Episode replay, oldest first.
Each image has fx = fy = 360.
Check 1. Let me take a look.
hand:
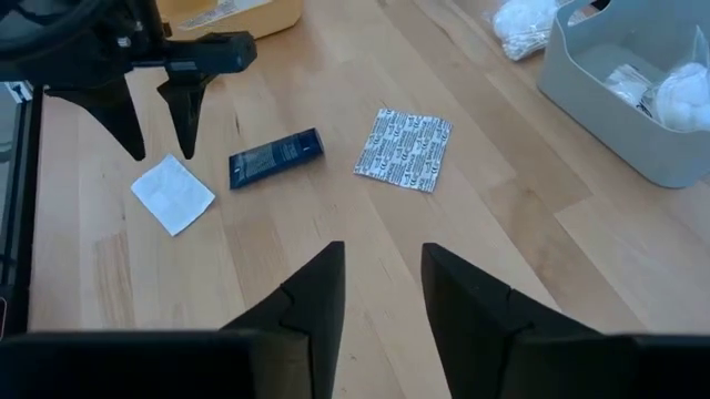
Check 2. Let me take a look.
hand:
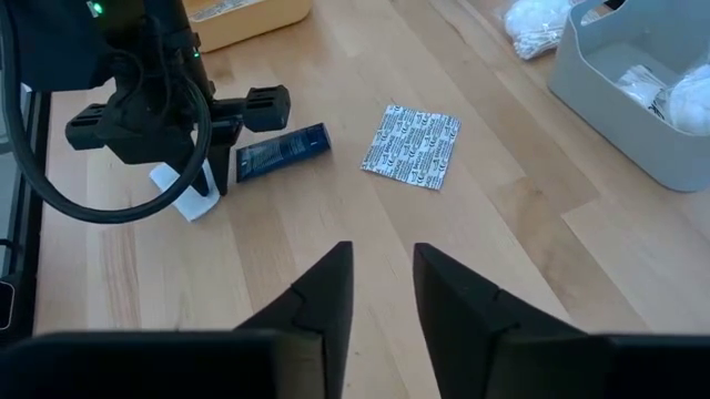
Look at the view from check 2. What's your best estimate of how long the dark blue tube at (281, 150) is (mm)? 101 millimetres or so.
